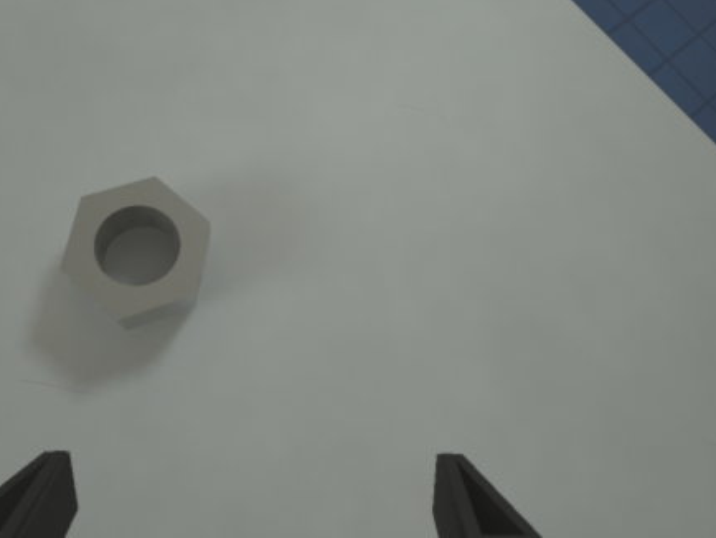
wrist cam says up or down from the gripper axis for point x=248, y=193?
Up

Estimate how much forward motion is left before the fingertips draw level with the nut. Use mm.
95 mm

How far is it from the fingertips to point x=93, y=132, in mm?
145 mm

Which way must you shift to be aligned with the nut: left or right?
Left

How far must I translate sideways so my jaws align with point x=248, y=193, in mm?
Left: 13 mm

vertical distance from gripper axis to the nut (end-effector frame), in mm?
Up: 14 mm

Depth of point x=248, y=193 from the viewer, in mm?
211 mm

